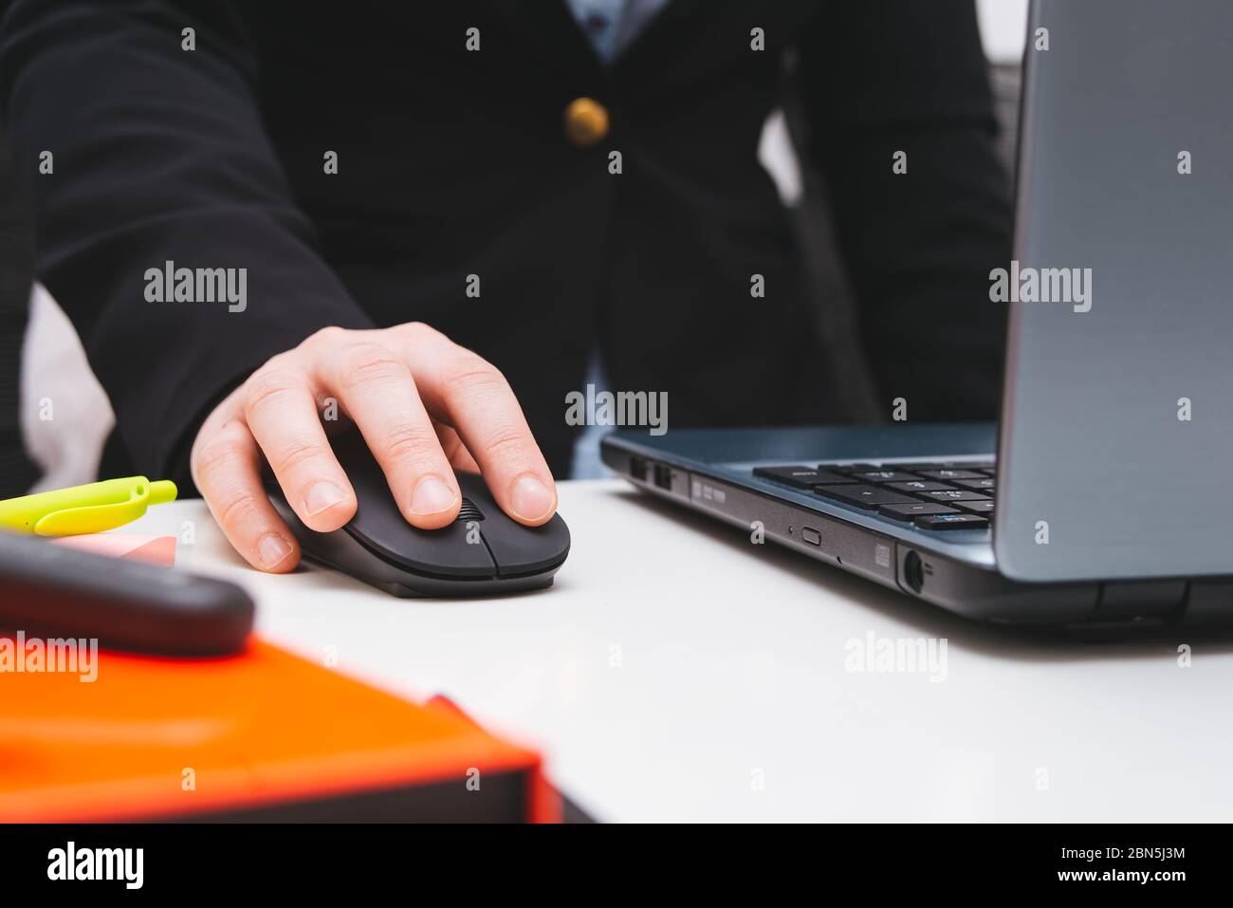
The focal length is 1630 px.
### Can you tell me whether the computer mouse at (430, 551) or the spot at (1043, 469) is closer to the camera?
The spot at (1043, 469).

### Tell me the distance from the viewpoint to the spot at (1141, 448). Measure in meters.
Around 0.388 meters.

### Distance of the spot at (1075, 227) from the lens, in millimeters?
Around 373 millimeters.

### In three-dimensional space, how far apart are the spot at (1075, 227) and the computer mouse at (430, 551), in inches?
Around 7.8 inches.

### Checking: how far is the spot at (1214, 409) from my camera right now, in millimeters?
Around 393 millimeters.

